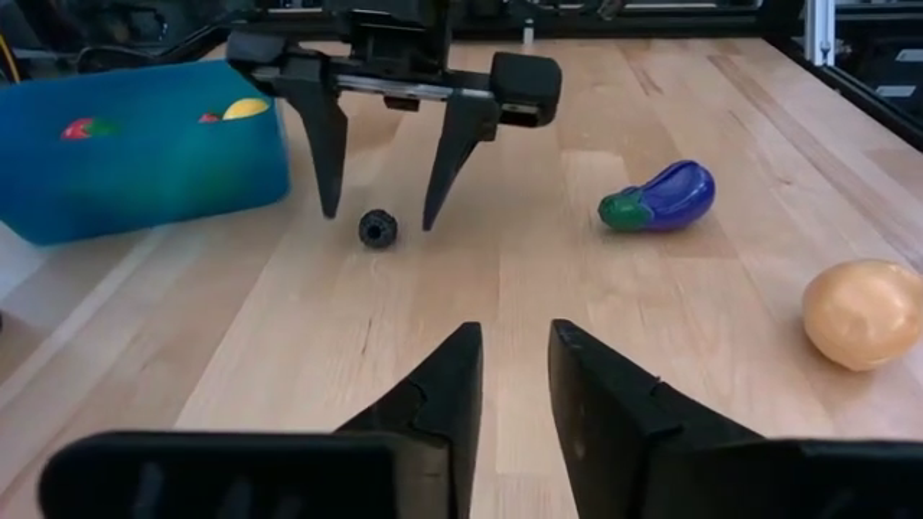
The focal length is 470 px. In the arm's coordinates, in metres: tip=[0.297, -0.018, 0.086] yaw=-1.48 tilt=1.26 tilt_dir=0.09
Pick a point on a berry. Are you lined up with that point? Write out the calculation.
Berry: pixel (377, 228)
Going straight down, the gripper lands: below the image
Offset right in the image ~ -0.063 m
Offset up in the image ~ 0.158 m
Image right, in the arm's axes = (cos(yaw), sin(yaw)) = (cos(-1.48), sin(-1.48)) = (0.091, -0.996)
Image up, in the arm's axes = (-sin(yaw), cos(yaw)) = (0.996, 0.091)
Move = offset right * image right + offset up * image up = -0.063 * (0.091, -0.996) + 0.158 * (0.996, 0.091) = (0.152, 0.077) m
Goal = tip + move = (0.297, -0.018) + (0.152, 0.077) = (0.449, 0.059) m
Length of the move = sqrt(0.152**2 + 0.077**2) = 0.170 m
Lined up (within 0.02 m)? 0.170 >= 0.02, so no
